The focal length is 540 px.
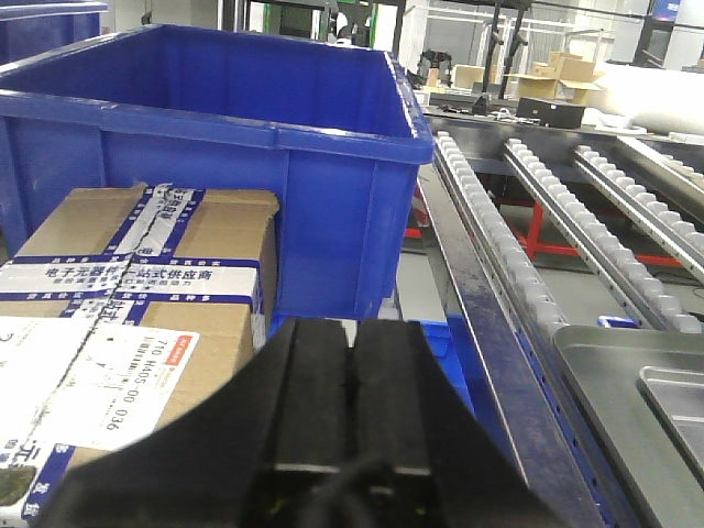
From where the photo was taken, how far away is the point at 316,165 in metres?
0.389

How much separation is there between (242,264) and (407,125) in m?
0.182

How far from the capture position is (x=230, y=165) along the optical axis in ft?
1.281

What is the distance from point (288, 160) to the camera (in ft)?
1.265

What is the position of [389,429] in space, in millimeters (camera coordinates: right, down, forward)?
(8, 28, 81)

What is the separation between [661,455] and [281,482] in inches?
14.27

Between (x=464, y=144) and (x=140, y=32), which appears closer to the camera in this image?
(x=140, y=32)

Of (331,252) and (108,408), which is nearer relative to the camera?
(108,408)

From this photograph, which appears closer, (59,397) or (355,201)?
(59,397)

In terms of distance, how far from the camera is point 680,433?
36.6 cm

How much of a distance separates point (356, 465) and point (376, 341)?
0.033 m

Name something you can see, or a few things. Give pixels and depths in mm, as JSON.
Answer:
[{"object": "blue box", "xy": [331, 210], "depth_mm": 408}, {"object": "taped cardboard box", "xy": [144, 276], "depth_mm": 311}]

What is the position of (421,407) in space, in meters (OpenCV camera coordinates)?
(0.013, 0.027, 0.086)

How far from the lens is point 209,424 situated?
7.7 cm

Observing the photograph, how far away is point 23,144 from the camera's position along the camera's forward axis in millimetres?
383

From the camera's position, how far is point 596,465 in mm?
351

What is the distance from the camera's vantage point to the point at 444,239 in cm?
58.7

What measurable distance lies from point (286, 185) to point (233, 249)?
0.259ft
